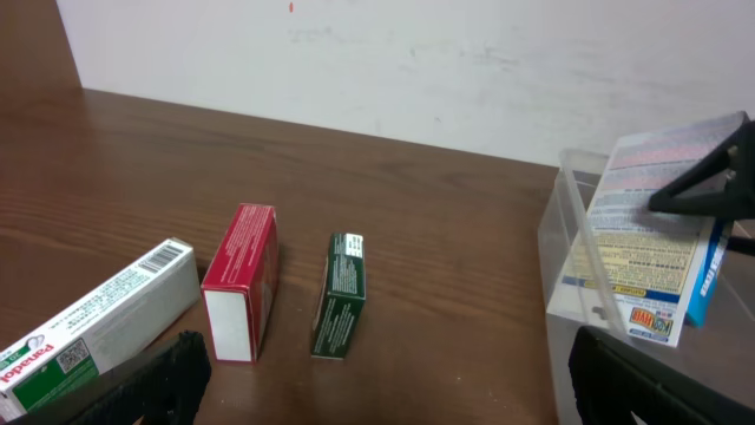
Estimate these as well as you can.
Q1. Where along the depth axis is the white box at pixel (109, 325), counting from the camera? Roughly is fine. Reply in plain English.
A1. The picture puts the white box at pixel (109, 325) at a depth of 221 mm.

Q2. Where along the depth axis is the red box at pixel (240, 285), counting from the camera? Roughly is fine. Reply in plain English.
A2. By my estimate, the red box at pixel (240, 285) is 222 mm from the camera.

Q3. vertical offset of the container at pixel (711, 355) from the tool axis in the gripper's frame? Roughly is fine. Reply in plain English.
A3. Aligning the fingers with the container at pixel (711, 355), as seen in the wrist camera, takes a vertical move of 176 mm down.

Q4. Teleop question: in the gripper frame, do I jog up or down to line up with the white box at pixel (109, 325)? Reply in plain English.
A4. To aim directly at the white box at pixel (109, 325), the end effector must shift, in its own frame, down.

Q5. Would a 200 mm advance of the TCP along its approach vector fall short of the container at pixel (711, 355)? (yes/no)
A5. No.

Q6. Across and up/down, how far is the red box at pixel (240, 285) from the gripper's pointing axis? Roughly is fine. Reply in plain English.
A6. In the tool frame, pointing the fingers straight at the red box at pixel (240, 285) calls for a shift of 81 mm left and 63 mm down.

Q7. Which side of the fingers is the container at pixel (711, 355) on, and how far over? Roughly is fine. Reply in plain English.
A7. To be in line with the container at pixel (711, 355), the fingertips should slide 279 mm right.

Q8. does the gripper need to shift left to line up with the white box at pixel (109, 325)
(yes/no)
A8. Yes.

